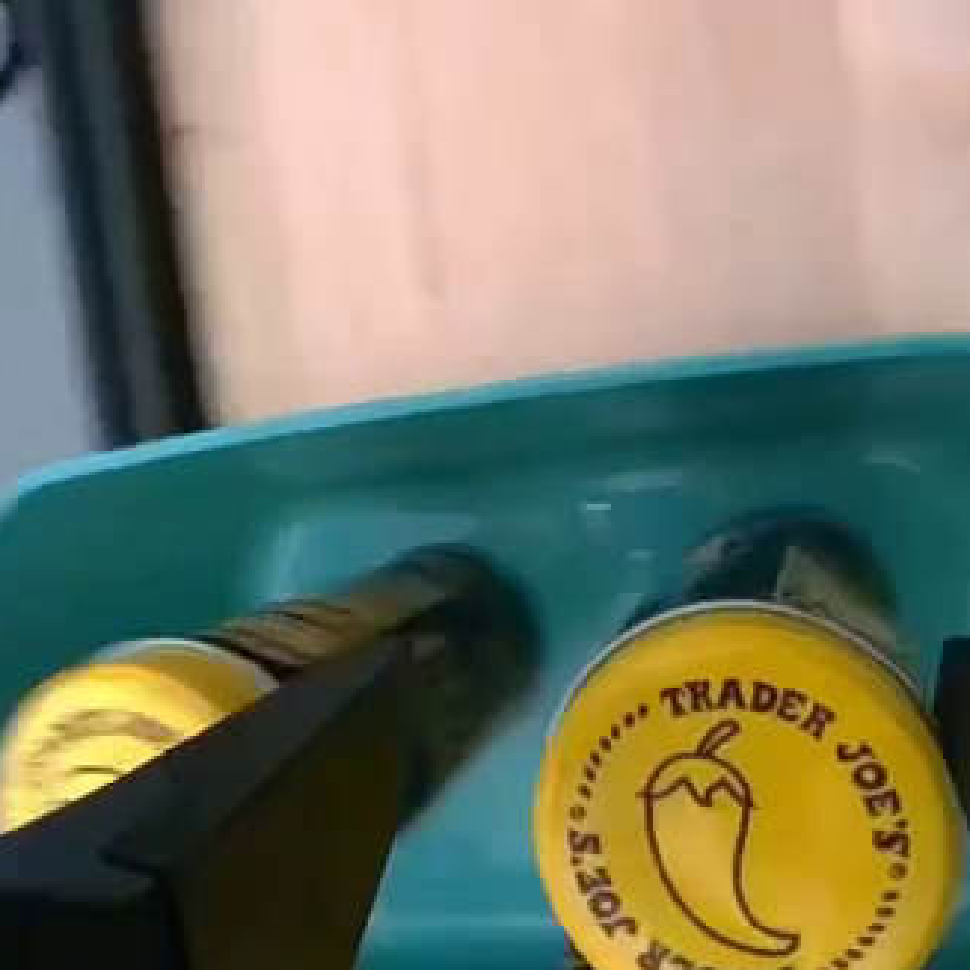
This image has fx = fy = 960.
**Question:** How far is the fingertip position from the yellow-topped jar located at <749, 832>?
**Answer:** ~17 mm

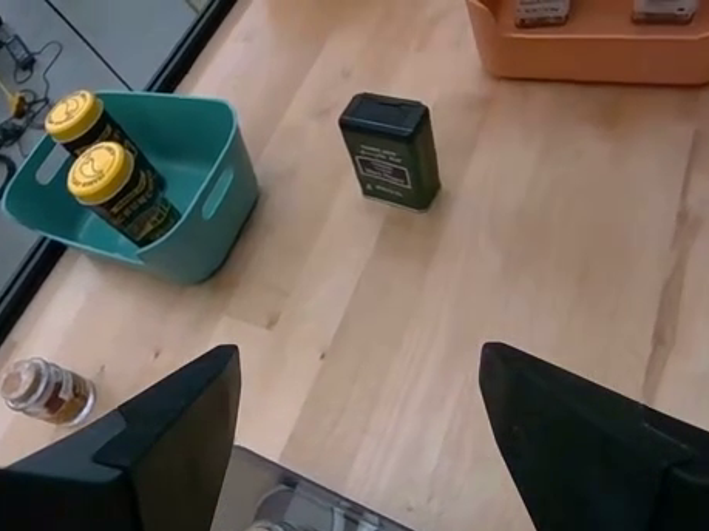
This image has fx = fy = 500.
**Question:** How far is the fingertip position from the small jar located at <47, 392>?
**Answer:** ~326 mm

